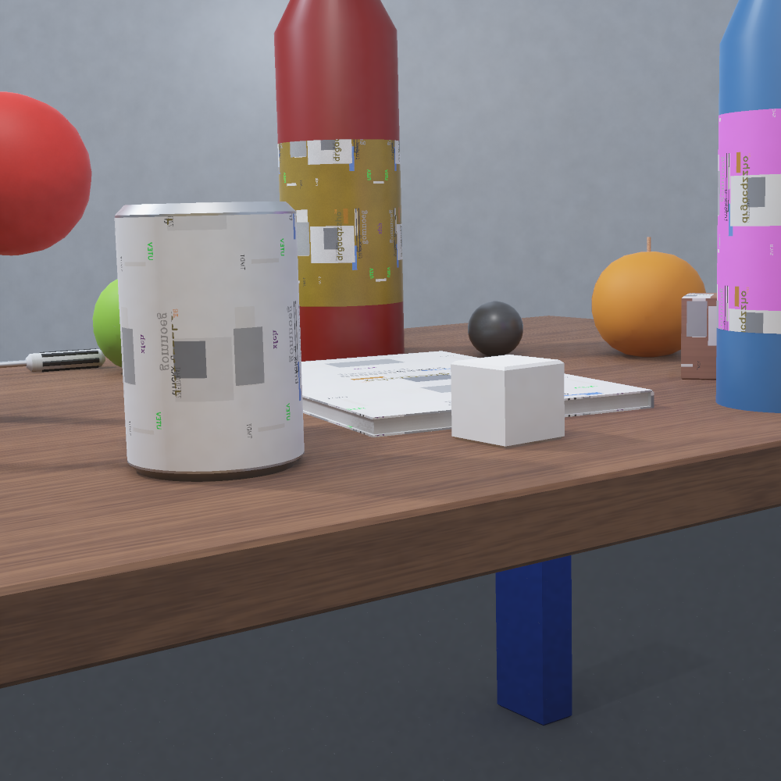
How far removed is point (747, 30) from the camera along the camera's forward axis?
0.636 meters

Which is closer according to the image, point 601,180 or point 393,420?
point 393,420

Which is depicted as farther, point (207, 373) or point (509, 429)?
point (509, 429)

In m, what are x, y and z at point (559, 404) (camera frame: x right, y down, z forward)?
(0.077, 0.007, 0.585)

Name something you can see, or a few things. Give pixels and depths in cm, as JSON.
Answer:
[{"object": "cube", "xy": [508, 401], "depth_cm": 56.6}, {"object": "screwdriver", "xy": [60, 360], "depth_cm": 90.1}]

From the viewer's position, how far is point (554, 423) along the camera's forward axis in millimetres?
585

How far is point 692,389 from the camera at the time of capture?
739mm

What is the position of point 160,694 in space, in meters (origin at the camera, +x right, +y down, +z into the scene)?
(-0.405, 0.535, 2.273)

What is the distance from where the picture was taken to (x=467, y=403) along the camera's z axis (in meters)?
0.585

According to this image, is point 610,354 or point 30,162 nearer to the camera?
point 30,162

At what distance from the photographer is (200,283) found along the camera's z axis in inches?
19.68

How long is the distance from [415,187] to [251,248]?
3565mm

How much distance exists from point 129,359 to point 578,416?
24.1 cm

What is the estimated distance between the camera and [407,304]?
4.073 meters

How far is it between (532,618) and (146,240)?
65.73 inches

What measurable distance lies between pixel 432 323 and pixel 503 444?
3.516 metres

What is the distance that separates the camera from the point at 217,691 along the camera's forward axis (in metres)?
2.281

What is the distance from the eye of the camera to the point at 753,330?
2.133ft
